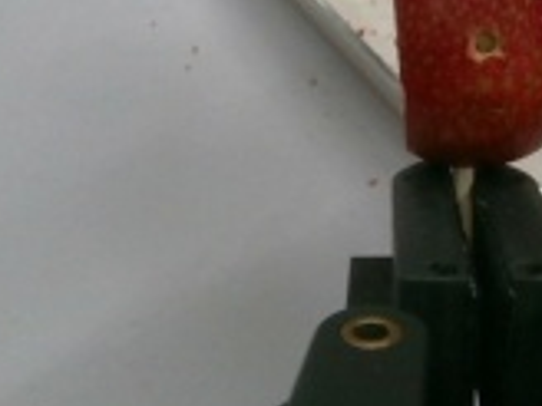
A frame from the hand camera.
Between the spot at x=14, y=361 and the spot at x=292, y=14, what's the distance in cm? Leave out the unit.
Answer: 10.7
Tell me how far into the scene the spot at x=348, y=338 sits, measured from the camera. Give it in cm. Leave out the unit.
Answer: 6.9
Which object lies further away from the lens, the spot at x=14, y=361 or the spot at x=87, y=176?
Answer: spot at x=87, y=176
Depth of the spot at x=292, y=14 from the viewer in cm? Leave out the unit.
Answer: 19.0
Find the depth of the spot at x=196, y=325. Give it in cm. Leave out the unit.
Answer: 14.0
Depth reading at the spot at x=41, y=275 in cm? Leave out the unit.
Answer: 14.8
